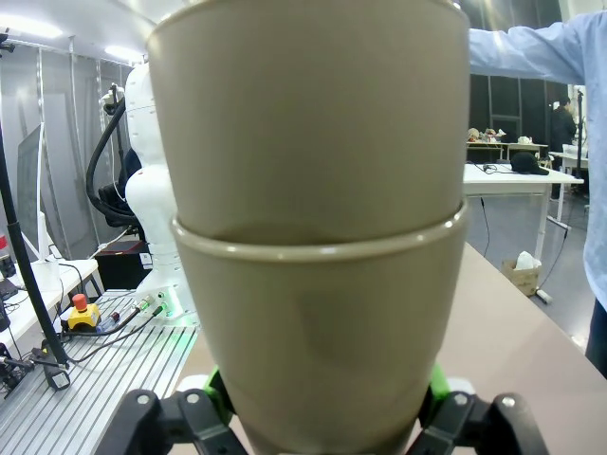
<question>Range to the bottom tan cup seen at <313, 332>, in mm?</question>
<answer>64 mm</answer>
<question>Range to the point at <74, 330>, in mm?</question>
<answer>766 mm</answer>
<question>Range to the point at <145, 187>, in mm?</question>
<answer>675 mm</answer>
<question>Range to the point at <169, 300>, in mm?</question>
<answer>837 mm</answer>
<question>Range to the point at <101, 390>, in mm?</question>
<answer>585 mm</answer>
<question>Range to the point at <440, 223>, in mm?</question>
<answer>62 mm</answer>
